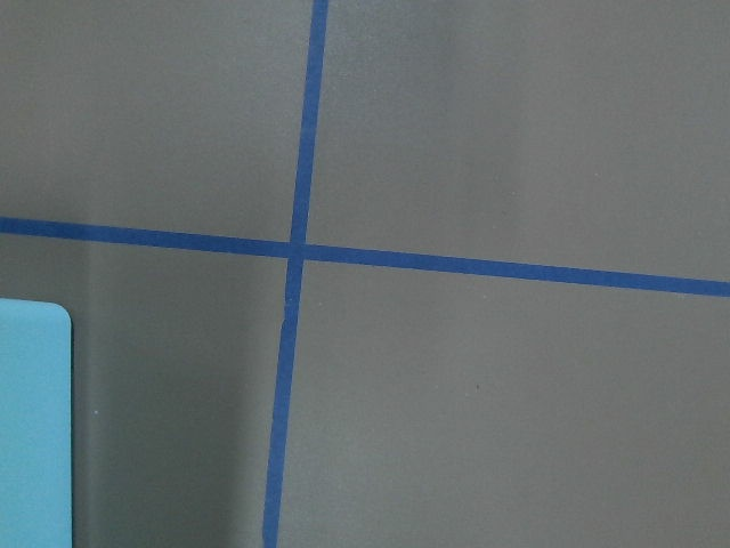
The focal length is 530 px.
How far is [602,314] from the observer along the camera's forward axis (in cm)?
35.9

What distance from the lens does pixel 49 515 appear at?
0.32 meters

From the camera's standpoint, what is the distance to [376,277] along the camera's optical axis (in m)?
0.35

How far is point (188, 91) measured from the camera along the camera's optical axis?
0.34m

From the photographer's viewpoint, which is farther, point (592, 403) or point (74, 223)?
point (592, 403)

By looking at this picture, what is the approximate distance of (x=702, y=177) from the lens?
1.202 feet

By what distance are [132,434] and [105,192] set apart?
155 mm

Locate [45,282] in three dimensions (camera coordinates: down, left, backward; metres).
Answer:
(0.007, 0.202, -0.331)

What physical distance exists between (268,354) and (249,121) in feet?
0.50

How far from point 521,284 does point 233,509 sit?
0.784ft

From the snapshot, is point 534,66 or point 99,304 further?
point 534,66

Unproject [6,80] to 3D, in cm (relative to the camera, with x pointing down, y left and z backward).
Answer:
(-12.2, 22.8, -33.2)

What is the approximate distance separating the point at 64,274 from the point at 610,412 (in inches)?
14.58

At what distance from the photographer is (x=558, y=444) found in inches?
13.96

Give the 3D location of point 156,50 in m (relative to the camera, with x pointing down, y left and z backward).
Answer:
(-0.143, 0.135, -0.340)

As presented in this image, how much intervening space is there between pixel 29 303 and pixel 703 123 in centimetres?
46.4

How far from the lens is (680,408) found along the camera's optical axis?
362 millimetres

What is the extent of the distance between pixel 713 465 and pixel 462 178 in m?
0.26

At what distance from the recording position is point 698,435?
1.190 ft

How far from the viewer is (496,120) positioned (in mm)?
356

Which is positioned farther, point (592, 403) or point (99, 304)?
point (592, 403)
